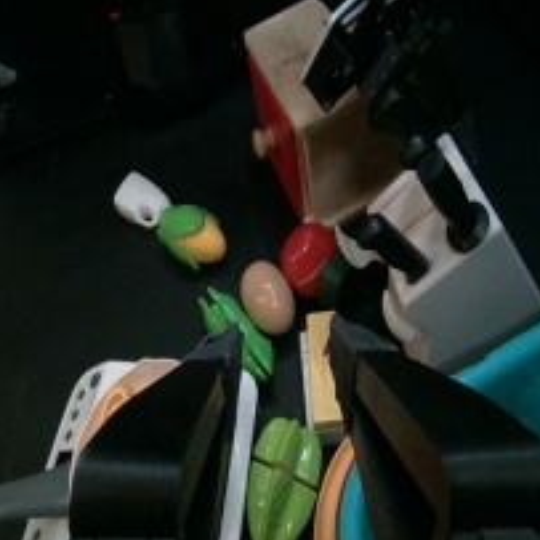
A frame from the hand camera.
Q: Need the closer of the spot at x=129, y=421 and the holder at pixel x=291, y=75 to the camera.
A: The spot at x=129, y=421 is the nearer one.
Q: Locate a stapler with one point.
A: I can't find the stapler in this picture.
